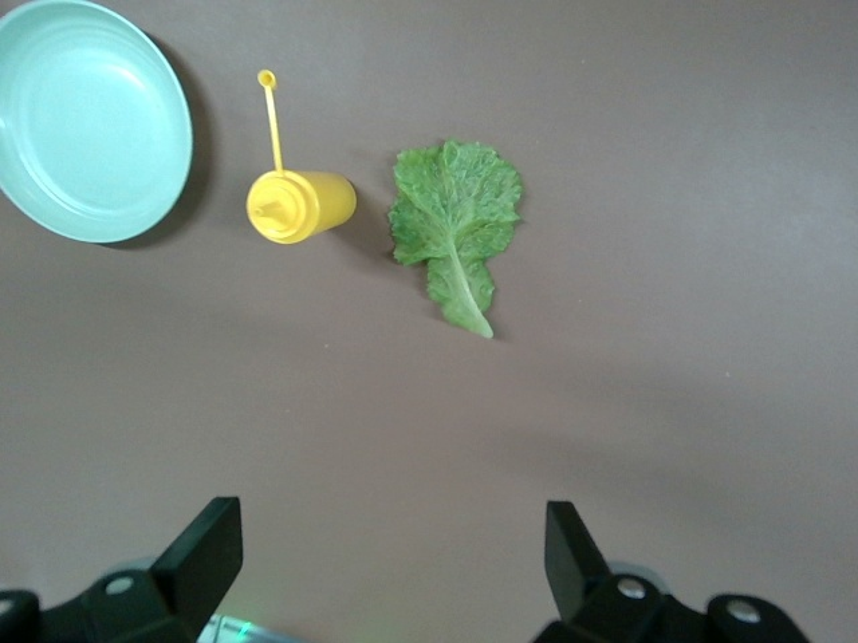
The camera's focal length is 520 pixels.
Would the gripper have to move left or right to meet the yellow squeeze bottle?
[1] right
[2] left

2

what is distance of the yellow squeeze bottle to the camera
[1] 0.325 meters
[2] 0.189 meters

1

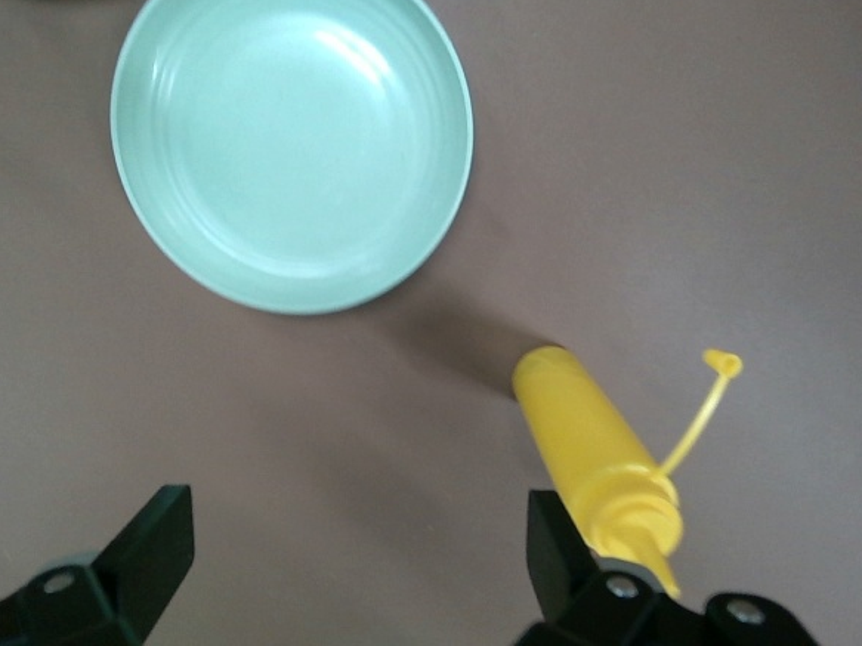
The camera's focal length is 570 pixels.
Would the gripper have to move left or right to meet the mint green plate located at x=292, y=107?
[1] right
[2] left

2

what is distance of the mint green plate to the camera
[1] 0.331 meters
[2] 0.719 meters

1

